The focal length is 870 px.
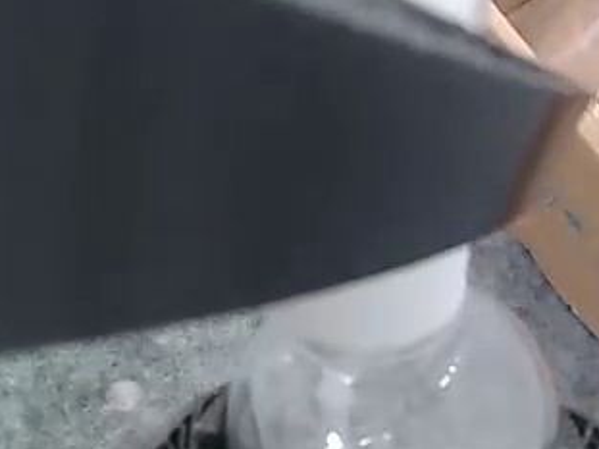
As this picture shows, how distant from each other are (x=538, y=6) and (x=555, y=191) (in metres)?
0.083

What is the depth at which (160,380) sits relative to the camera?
0.719 ft

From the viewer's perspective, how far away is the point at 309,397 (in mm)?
109

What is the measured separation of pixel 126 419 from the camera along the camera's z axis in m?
0.215

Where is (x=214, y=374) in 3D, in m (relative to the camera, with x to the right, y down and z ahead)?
(-0.021, 0.038, 0.221)

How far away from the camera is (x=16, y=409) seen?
8.41 inches

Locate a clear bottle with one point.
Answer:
(390, 448)

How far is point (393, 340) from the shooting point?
103mm

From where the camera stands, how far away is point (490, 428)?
0.109m

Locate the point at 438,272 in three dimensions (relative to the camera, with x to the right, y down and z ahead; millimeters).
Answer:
(17, 6, 103)

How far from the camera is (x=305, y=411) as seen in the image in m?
0.110

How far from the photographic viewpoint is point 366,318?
0.102 meters

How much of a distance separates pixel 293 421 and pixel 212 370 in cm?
11.3
